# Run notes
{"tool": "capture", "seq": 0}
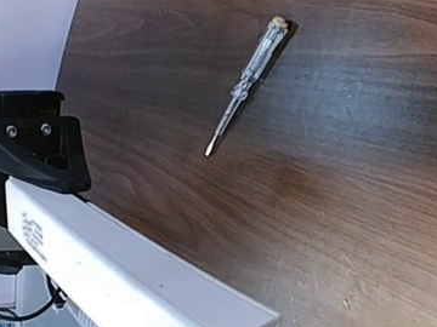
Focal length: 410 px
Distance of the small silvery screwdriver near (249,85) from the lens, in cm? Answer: The small silvery screwdriver near (249,85) sits about 32.5 centimetres away.
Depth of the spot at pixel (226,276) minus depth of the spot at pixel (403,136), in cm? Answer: by 9.8 centimetres
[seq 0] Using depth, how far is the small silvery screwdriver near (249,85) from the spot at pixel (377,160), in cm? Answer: It comes to 12.5 centimetres.
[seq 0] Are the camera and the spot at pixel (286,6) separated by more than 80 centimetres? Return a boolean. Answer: False
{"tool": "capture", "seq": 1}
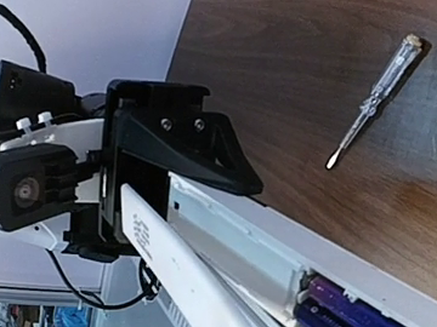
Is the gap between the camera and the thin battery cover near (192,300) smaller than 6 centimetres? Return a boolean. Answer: False
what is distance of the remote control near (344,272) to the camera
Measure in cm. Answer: It's about 11.9 centimetres away.
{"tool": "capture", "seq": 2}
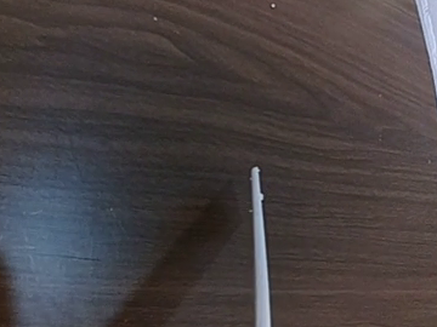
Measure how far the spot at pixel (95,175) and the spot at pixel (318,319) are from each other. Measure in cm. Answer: About 16.6 centimetres, straight-line.
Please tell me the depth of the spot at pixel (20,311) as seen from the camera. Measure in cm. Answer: 17.0 centimetres from the camera.
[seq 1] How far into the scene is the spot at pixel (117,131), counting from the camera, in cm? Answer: The spot at pixel (117,131) sits about 21.6 centimetres away.
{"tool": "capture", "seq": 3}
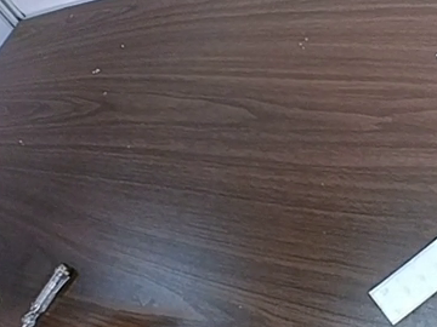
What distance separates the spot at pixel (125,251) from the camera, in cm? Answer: Depth: 35.8 centimetres.
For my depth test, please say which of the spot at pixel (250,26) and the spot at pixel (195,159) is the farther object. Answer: The spot at pixel (250,26), I'd say.
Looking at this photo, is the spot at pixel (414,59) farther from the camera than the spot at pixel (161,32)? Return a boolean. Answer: False
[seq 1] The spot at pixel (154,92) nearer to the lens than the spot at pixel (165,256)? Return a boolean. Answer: False
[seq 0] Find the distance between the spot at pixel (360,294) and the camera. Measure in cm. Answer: Somewhere near 24.4 centimetres.
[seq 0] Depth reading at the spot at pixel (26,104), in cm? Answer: Its depth is about 23.3 centimetres.
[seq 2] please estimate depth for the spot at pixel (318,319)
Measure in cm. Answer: It's 25.1 centimetres away.
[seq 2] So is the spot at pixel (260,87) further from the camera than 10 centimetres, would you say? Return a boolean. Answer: True
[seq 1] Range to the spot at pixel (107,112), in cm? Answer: Looks like 23.2 centimetres.
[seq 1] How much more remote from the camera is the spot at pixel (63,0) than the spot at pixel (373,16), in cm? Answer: About 28.6 centimetres.
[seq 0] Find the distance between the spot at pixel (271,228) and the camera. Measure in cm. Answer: Roughly 30.2 centimetres from the viewpoint.
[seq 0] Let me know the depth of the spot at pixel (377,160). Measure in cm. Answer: It's 24.5 centimetres away.
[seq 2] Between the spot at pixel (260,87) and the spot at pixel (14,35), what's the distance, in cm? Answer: It's about 16.0 centimetres.
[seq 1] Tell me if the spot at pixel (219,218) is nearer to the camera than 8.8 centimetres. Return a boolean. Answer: False
